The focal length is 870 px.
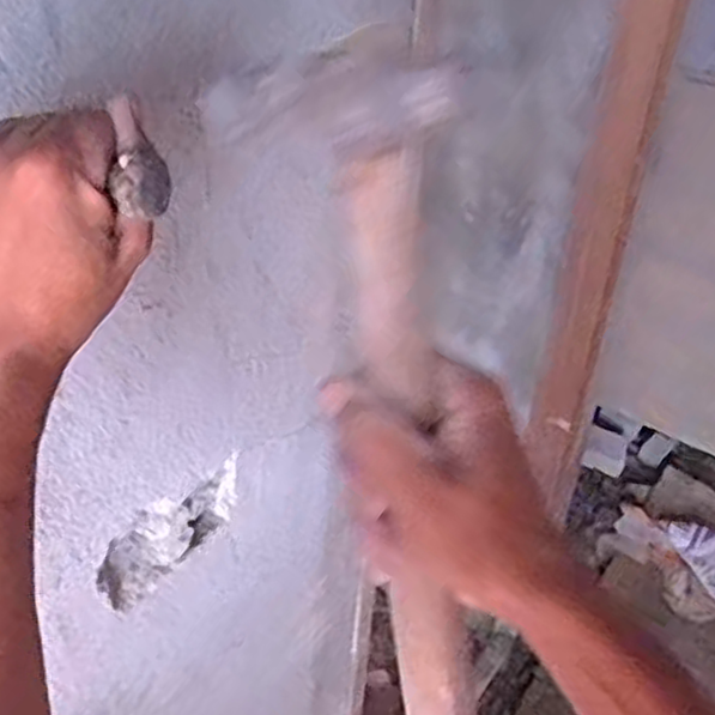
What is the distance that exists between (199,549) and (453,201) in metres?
1.173

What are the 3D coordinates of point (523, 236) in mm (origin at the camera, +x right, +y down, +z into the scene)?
(348, -253, 1806)

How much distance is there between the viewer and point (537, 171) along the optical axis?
5.646ft

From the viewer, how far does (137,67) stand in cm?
50.6

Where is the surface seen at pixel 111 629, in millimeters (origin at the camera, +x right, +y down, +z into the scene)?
(-191, 212, 688)

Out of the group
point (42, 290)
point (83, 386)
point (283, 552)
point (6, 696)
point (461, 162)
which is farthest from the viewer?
point (461, 162)

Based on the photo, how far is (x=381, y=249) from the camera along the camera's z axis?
0.325m

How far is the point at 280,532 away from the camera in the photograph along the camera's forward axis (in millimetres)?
841

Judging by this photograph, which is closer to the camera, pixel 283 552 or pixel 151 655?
pixel 151 655

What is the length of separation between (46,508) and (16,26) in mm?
303

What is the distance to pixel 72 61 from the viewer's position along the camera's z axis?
0.469 metres

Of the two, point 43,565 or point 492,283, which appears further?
point 492,283

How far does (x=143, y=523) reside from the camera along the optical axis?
0.694m

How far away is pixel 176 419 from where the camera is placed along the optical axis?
666mm

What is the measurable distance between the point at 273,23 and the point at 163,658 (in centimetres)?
52.8

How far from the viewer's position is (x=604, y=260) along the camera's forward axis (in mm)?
1967

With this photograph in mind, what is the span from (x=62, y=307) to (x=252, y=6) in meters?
0.310

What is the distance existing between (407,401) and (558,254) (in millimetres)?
1600

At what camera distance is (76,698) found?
0.683 metres

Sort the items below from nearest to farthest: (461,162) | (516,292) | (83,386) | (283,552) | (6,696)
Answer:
1. (6,696)
2. (83,386)
3. (283,552)
4. (461,162)
5. (516,292)

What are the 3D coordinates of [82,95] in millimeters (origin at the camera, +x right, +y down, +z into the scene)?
(-149, -142, 480)

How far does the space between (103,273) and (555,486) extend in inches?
87.67

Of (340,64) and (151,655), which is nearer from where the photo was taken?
(340,64)
